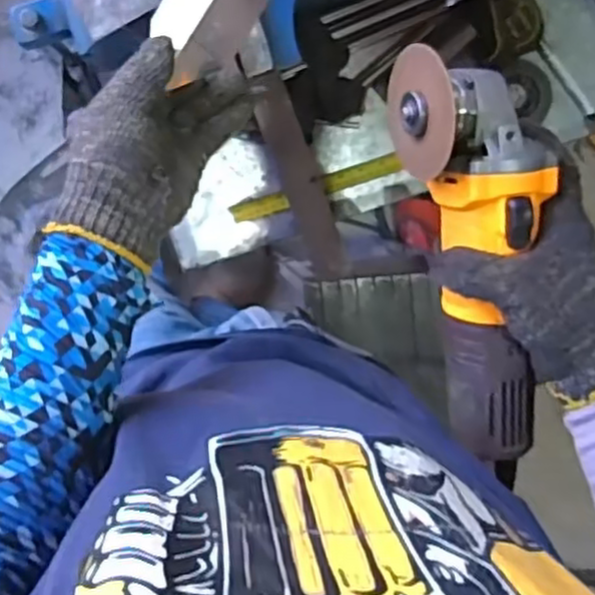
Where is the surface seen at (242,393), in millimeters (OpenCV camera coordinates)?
(-37, 56, 450)

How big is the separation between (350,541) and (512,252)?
0.726ft

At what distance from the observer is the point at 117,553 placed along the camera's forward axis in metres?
0.314

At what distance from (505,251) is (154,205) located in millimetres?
225

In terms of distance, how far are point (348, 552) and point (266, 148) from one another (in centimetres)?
53.5

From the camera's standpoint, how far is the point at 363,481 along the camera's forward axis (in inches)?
14.71

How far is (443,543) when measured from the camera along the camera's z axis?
337 mm

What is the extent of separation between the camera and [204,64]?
1.594ft

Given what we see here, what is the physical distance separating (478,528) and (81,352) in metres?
0.215

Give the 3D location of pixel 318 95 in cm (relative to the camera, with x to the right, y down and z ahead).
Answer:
(2.3, -23.0, 77.3)

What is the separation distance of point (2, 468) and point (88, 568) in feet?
0.285

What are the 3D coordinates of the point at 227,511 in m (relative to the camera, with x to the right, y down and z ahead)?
(-0.035, 0.096, 0.348)

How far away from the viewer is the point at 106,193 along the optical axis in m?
0.400

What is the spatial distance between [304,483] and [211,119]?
23.9 centimetres

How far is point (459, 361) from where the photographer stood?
51.7 cm

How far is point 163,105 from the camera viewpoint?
1.562 ft

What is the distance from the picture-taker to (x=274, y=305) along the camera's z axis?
1.380 metres

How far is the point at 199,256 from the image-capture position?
0.810 m
